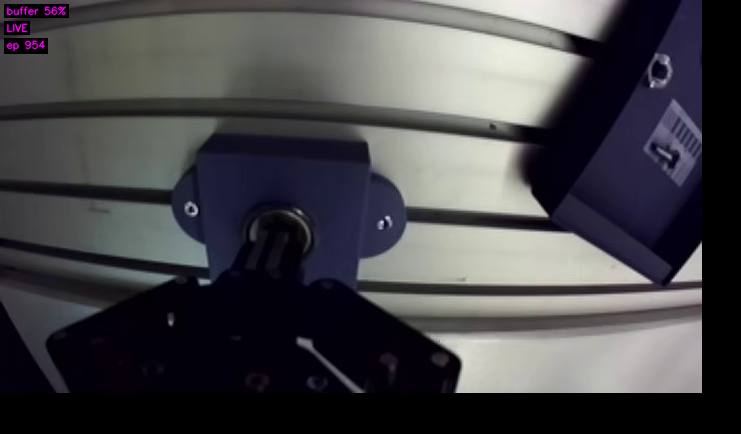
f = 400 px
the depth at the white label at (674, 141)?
17.2 centimetres
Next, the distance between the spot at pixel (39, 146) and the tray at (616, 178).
33.1 centimetres
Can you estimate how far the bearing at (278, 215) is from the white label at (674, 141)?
22.3 centimetres
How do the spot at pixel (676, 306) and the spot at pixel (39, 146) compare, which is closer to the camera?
The spot at pixel (39, 146)
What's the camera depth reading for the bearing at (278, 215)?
17.1 centimetres
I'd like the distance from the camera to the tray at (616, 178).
18.5 centimetres
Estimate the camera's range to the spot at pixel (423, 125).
18.6 centimetres
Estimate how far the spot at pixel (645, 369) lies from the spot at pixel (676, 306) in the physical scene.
7.0 centimetres
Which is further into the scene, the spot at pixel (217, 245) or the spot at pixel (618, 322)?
The spot at pixel (618, 322)
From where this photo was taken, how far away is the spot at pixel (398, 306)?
23.8 centimetres
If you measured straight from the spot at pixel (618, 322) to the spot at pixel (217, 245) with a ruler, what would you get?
28.4 centimetres
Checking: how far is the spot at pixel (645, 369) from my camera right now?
27.4 centimetres
